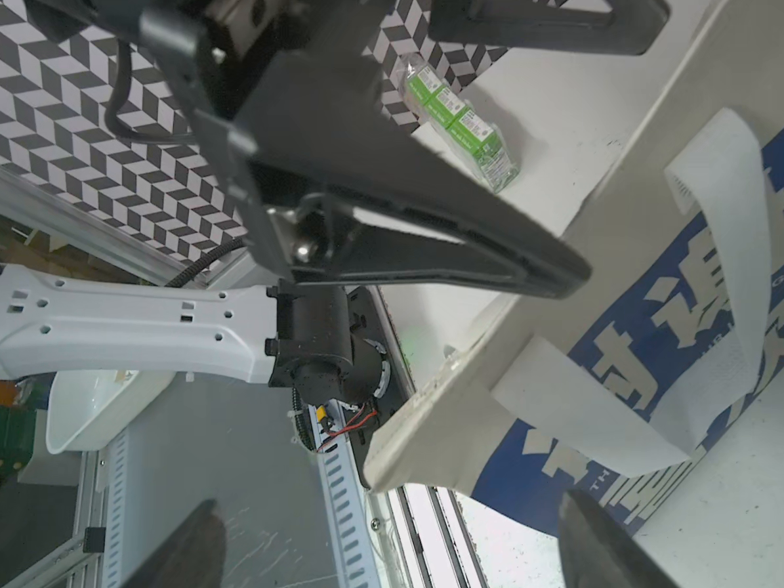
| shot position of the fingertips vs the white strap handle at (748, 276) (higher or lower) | lower |
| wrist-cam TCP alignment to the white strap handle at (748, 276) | 15.5 cm right / 0.6 cm up |
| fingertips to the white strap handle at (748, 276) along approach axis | 9.8 cm |
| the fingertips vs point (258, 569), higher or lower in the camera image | higher |
